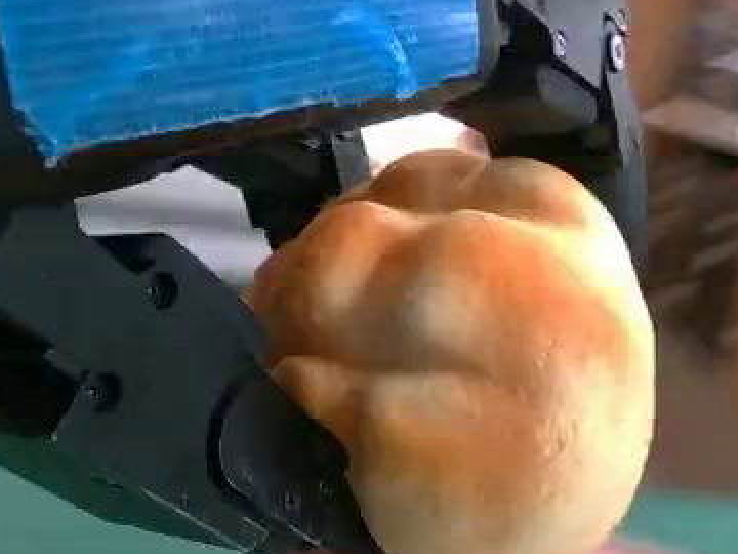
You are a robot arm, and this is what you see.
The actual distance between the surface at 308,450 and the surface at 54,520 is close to 15.2in.
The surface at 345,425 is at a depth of 4.1in.
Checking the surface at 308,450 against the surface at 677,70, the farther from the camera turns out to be the surface at 677,70.
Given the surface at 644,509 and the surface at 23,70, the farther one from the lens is the surface at 644,509.
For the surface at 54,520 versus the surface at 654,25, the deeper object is the surface at 654,25.
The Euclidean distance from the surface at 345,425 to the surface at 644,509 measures 19.0in.
